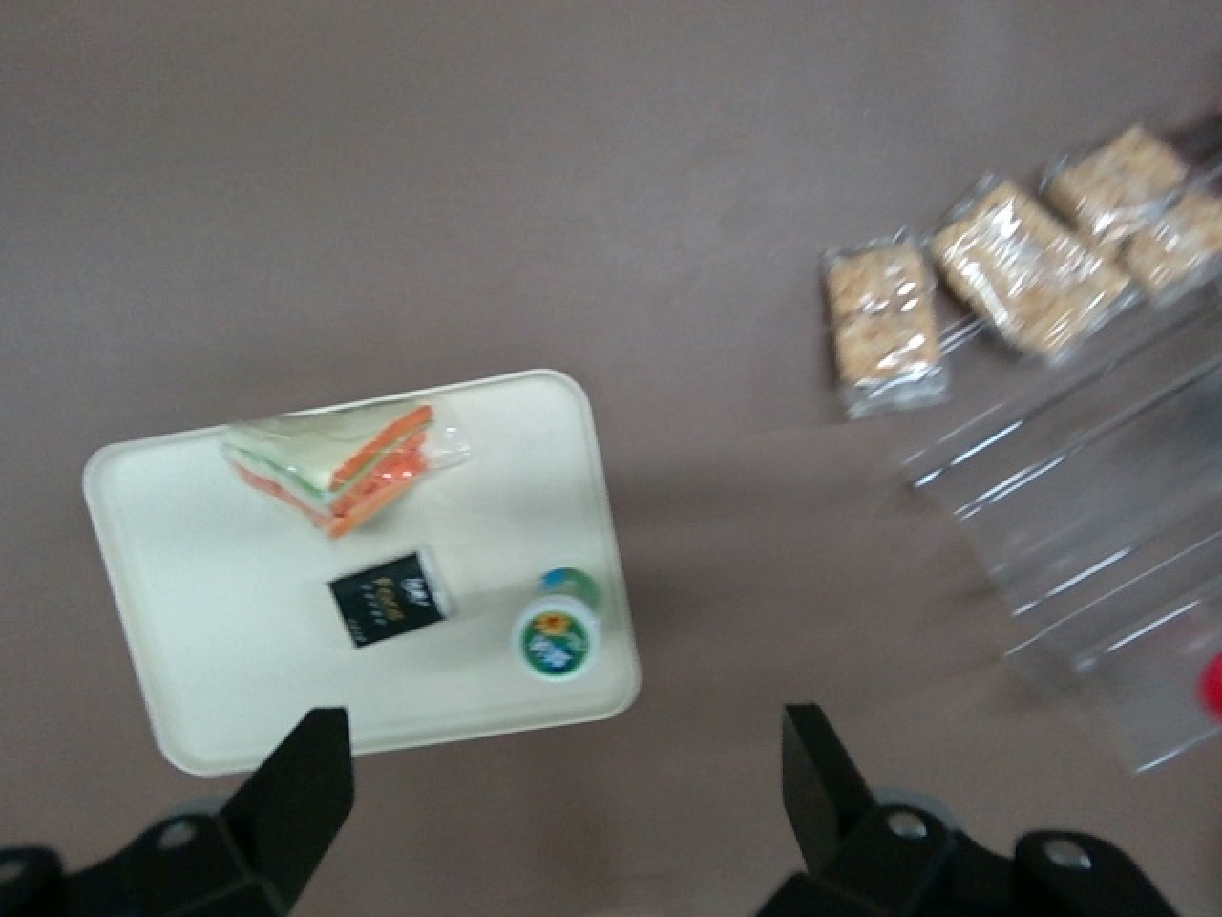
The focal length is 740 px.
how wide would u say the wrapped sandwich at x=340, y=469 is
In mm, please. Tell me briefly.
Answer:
Approximately 119 mm.
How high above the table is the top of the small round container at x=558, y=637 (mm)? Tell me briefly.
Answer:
Its top is 87 mm up.
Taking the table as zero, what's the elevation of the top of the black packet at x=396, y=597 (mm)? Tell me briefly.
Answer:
It reaches 29 mm.
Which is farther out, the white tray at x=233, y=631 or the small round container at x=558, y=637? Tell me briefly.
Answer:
Farther: the white tray
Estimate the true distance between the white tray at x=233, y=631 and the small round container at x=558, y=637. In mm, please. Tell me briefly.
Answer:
About 278 mm, straight-line.
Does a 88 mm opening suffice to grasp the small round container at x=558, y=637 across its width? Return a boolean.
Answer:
true
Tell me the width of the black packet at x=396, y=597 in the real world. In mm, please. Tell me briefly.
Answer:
Approximately 71 mm.
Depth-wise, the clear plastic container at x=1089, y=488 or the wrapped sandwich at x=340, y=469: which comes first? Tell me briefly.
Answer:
It looks like the wrapped sandwich is nearer.
